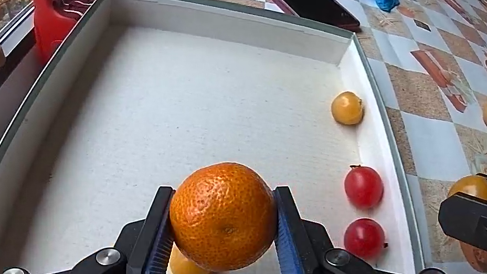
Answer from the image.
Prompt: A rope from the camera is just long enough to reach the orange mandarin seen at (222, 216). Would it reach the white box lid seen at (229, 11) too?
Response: no

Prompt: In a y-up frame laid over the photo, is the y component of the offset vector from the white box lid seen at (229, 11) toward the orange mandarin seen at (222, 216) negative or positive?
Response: negative

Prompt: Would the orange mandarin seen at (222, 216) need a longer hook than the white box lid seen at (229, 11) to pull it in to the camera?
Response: no

